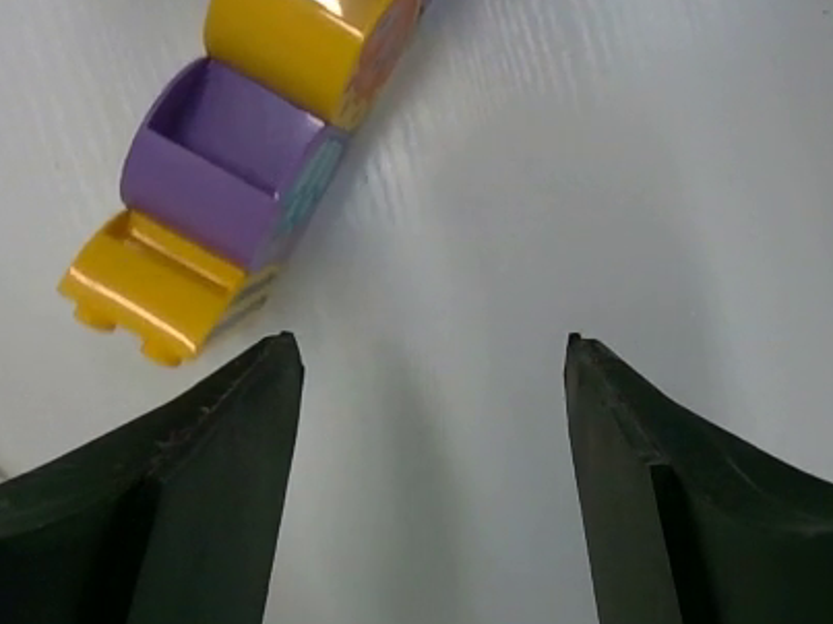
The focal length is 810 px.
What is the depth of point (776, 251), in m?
0.227
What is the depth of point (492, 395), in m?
0.231
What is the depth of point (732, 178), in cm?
22.5
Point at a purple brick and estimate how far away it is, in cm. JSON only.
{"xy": [232, 166], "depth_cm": 16.7}
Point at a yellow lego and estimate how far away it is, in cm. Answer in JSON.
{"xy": [304, 15], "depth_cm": 16.0}
